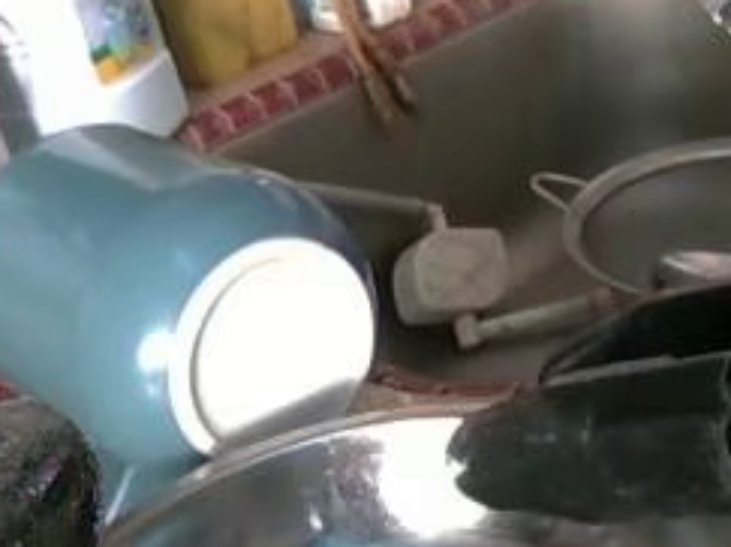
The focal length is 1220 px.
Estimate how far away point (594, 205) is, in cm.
62.9
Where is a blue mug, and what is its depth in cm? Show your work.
Pixel: (169, 293)
Endpoints: (112, 462), (213, 160)
Span in pixels = sqrt((213 - 112)^2 + (462 - 160)^2) = 318 px
Actual span ≈ 7.8 cm
Depth = focal length * actual span / span in pixels = 1220 * 7.8 / 318 = 29.9 cm
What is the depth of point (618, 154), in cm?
70.8
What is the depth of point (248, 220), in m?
0.280
